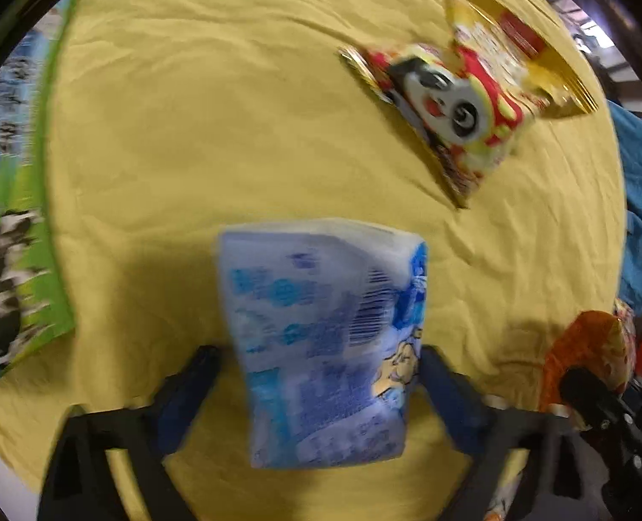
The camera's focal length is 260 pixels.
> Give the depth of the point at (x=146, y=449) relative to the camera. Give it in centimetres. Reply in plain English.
From the lens, the point at (x=146, y=449) is about 3.8 cm away.
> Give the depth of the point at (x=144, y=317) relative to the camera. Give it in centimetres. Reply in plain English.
From the lens, the point at (x=144, y=317) is about 8.0 cm away.
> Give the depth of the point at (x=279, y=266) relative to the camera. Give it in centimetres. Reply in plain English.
From the lens, the point at (x=279, y=266) is about 6.6 cm away.
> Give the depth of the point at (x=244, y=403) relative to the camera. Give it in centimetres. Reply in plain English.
From the lens, the point at (x=244, y=403) is about 8.7 cm away.
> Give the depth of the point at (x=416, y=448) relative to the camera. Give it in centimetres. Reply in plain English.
From the lens, the point at (x=416, y=448) is about 10.4 cm away.
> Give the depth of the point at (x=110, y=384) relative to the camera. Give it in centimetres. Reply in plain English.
From the lens, the point at (x=110, y=384) is about 7.8 cm away.
